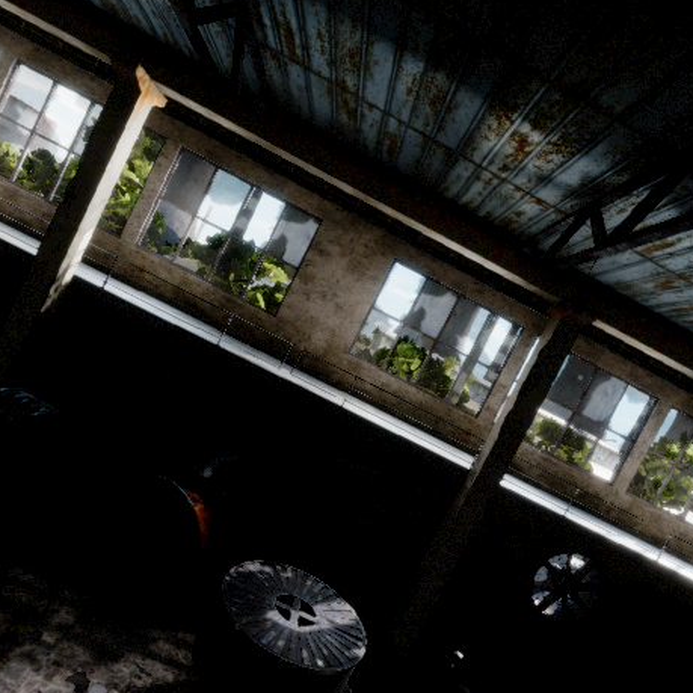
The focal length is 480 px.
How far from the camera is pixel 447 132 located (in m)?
9.16

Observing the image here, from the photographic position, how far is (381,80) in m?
8.72

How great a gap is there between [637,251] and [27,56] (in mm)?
14186

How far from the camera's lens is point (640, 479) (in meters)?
29.7

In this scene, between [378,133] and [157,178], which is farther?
[157,178]

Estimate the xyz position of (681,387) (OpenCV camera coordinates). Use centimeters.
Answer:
(871, 104, 1204)

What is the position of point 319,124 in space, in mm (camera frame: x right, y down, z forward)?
(-614, -5216, 11821)

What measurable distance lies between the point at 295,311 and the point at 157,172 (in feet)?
15.0

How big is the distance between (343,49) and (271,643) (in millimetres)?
8940

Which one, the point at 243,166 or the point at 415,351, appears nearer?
the point at 243,166

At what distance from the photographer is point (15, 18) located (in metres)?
11.9

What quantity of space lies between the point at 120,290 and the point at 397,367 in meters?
18.0

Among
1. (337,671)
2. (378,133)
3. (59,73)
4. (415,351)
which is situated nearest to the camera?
(337,671)

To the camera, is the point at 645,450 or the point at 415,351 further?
the point at 415,351

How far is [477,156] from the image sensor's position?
30.9ft

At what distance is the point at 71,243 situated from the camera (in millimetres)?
9005

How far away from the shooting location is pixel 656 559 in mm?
9992

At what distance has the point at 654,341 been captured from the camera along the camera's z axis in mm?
9029

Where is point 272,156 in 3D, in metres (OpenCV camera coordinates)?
(-1.73, -4.50, 11.92)

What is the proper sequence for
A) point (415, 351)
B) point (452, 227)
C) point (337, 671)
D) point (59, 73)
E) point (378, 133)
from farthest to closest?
point (415, 351), point (59, 73), point (378, 133), point (452, 227), point (337, 671)

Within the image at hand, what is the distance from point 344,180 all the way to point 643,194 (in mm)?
5028

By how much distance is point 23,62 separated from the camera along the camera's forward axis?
1205cm

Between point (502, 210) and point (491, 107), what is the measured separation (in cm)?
361
